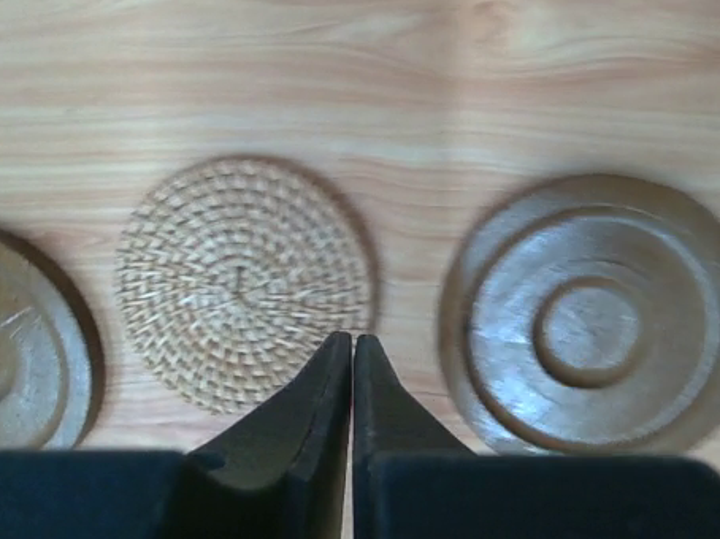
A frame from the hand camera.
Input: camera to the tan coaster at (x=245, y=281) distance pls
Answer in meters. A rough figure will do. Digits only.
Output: 0.23
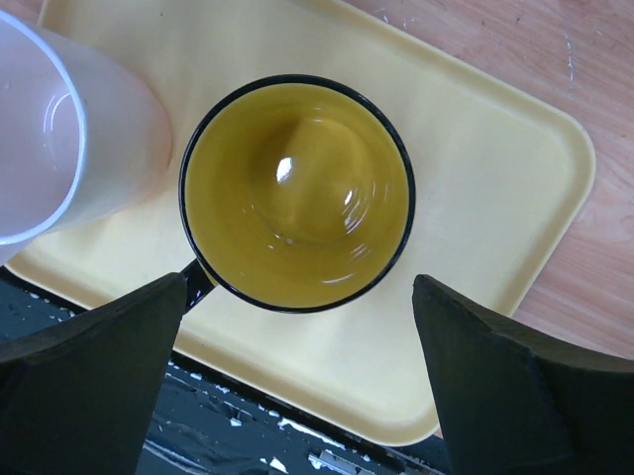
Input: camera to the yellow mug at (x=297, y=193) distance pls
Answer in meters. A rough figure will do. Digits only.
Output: 0.22
